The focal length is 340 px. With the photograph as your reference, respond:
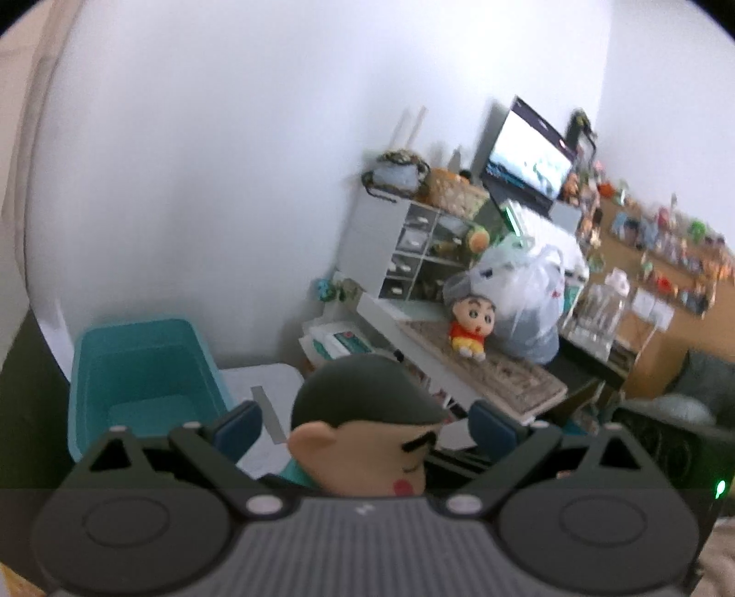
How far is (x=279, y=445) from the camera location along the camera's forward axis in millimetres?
459

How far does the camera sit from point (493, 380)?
0.428 metres

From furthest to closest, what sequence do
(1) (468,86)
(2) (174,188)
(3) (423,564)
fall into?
(1) (468,86) > (2) (174,188) > (3) (423,564)

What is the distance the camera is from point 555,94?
75.9 cm

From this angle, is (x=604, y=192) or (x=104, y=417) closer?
(x=104, y=417)

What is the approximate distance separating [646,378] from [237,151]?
4.334 ft

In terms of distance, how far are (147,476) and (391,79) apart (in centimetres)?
69.4

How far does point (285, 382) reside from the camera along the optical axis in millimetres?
591

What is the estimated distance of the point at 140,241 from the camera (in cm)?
44.6

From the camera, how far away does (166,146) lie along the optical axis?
39.8 centimetres

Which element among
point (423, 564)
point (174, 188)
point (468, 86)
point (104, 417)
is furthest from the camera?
point (468, 86)

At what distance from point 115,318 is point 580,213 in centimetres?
123.6

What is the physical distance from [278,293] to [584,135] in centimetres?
115.4

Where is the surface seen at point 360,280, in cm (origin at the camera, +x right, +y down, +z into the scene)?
(-0.9, -7.7, 61.8)

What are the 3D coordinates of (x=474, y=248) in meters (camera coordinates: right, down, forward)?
(0.213, -0.144, 0.622)

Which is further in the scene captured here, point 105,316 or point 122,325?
point 105,316

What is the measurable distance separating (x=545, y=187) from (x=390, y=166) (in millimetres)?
542

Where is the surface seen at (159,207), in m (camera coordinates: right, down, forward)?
(-0.325, -0.182, 0.440)

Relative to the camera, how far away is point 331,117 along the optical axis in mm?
516

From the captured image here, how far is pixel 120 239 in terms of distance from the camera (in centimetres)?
42.4

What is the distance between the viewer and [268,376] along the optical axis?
593 millimetres

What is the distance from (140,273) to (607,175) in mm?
1454

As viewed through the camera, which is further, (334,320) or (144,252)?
(334,320)
